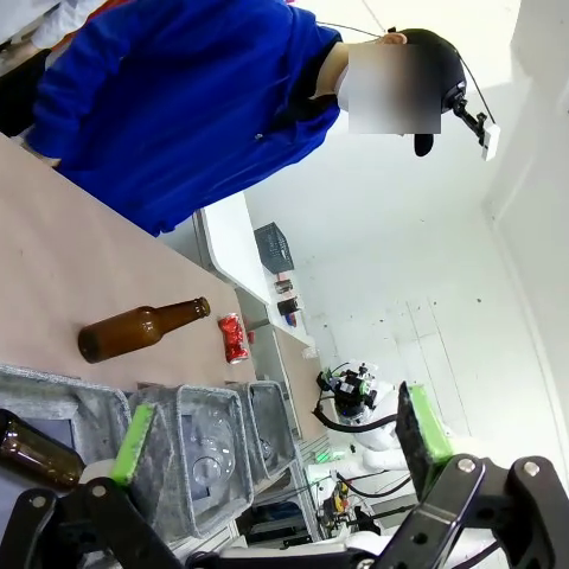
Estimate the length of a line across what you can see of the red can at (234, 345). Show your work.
Physical span ~ 12.3 cm
Endpoints: (227, 316), (239, 362)
Span in pixels = sqrt((239 - 227)**2 + (362 - 316)**2) = 48 px
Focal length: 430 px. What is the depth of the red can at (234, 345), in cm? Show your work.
Distance = focal length * physical span / span in pixels = 430 * 12.3 / 48 = 110.2 cm
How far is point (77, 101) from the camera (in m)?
0.609
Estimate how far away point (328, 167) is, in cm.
273.0
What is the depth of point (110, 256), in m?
0.706
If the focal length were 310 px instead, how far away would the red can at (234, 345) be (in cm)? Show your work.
Distance = focal length * physical span / span in pixels = 310 * 12.3 / 48 = 79.4 cm
